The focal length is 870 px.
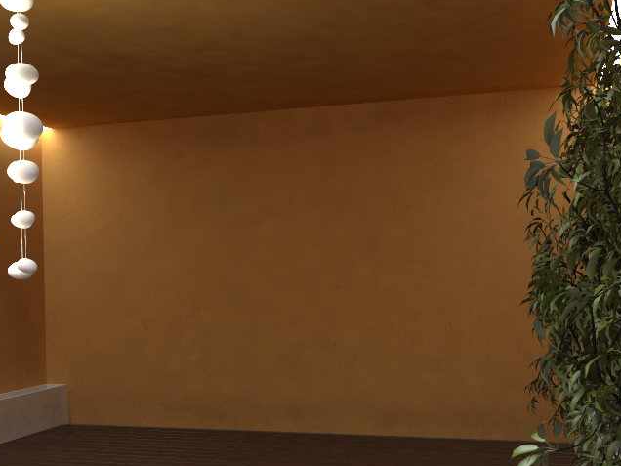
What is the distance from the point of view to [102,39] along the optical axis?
5593 millimetres

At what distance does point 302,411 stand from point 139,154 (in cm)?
297

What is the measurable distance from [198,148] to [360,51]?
2.73 meters

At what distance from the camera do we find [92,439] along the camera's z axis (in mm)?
7723

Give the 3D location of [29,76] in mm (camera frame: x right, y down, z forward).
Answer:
(-1128, -627, 3486)

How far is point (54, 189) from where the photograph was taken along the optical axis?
28.8ft

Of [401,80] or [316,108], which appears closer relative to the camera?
[401,80]

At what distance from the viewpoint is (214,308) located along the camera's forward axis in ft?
27.1

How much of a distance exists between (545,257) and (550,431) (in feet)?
13.7

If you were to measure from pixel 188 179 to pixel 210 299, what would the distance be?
1.18 metres

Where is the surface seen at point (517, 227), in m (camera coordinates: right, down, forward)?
(1.77, -0.05, 7.49)

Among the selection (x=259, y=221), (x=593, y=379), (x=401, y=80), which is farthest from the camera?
(x=259, y=221)

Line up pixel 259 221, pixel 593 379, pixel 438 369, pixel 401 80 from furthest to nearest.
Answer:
pixel 259 221, pixel 438 369, pixel 401 80, pixel 593 379

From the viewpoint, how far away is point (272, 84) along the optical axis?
7041 mm

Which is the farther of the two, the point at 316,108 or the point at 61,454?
the point at 316,108

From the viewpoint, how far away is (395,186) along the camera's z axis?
25.6ft

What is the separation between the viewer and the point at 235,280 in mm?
8199

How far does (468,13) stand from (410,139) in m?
2.57

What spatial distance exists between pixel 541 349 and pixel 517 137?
1824 millimetres

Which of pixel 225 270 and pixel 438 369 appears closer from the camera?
pixel 438 369

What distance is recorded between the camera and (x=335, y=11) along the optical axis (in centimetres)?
514

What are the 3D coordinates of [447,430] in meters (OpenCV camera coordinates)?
(1.21, 1.74, 7.58)

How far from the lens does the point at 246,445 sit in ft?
23.9
